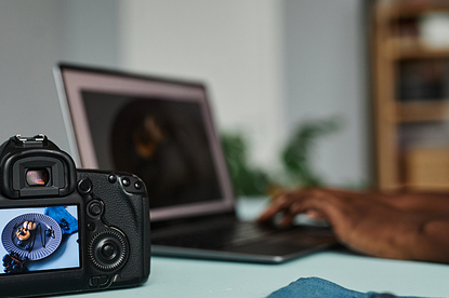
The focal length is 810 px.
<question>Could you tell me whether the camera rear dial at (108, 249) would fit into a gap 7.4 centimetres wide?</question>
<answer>yes</answer>
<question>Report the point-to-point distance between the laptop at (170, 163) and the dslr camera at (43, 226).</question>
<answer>39.9 centimetres</answer>
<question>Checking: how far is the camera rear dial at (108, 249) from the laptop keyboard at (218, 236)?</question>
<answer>24.5 centimetres</answer>
